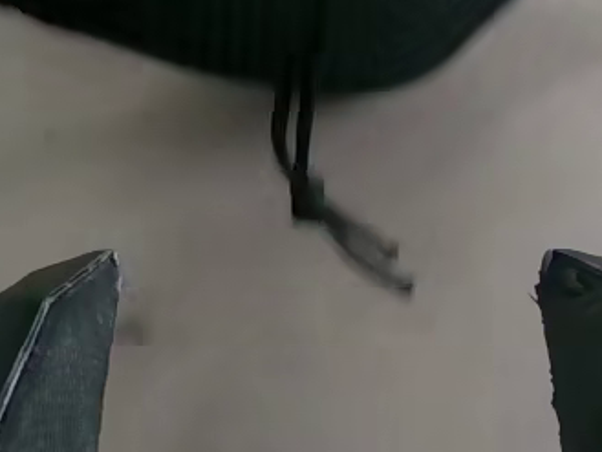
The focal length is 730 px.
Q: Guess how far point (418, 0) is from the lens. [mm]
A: 154 millimetres.
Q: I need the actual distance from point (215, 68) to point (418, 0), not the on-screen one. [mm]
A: 49 millimetres.
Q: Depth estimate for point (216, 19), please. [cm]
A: 13.0 centimetres.
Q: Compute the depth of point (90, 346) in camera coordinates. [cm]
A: 8.8 centimetres.
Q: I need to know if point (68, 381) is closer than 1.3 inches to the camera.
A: Nope.
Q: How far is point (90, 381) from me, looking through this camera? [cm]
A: 8.7 centimetres.
